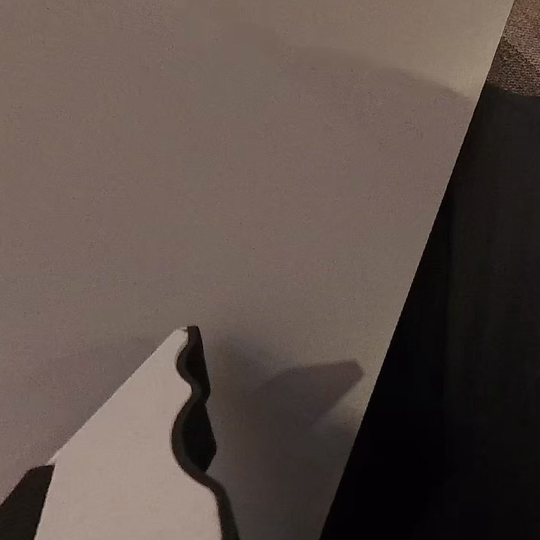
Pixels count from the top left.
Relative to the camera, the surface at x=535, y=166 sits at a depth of 256 mm.
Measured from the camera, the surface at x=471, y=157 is 246 mm away.
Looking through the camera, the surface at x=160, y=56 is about 196 mm away.
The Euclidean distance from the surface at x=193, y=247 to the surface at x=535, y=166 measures 181 mm.
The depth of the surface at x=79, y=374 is 162 mm.
